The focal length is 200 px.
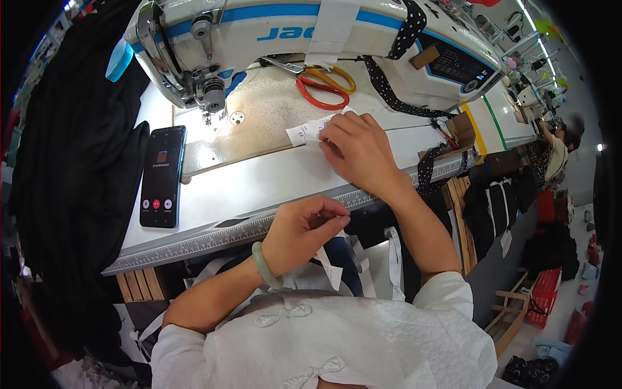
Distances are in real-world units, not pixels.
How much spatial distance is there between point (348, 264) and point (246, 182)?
349 millimetres

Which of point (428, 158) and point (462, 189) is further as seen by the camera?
point (462, 189)

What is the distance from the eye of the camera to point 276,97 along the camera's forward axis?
0.997 feet

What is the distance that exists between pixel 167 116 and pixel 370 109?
1.211ft

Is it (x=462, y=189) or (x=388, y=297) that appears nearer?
(x=388, y=297)

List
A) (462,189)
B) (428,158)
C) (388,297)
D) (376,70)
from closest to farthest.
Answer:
1. (376,70)
2. (428,158)
3. (388,297)
4. (462,189)

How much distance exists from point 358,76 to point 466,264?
0.898m

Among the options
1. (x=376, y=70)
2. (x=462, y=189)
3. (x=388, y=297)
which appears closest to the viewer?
(x=376, y=70)

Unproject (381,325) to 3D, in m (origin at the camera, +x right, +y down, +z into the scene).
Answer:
(0.101, 0.164, 0.209)

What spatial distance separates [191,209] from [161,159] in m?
0.097

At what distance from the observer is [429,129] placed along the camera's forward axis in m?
0.347

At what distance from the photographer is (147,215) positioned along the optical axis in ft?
0.777

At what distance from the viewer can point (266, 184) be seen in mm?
285

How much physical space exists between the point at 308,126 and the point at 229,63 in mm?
173

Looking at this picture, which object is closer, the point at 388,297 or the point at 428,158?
the point at 428,158

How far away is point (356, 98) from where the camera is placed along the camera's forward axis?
0.328 meters

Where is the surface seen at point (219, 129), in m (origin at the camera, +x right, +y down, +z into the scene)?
(-0.132, -0.111, 0.283)

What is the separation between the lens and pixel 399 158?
326mm

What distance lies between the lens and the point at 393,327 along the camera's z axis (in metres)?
0.206

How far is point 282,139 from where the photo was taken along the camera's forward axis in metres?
0.297

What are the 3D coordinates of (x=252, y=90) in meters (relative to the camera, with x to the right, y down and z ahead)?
(-0.088, -0.188, 0.300)

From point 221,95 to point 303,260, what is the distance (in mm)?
201

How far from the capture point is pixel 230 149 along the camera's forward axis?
0.282 meters
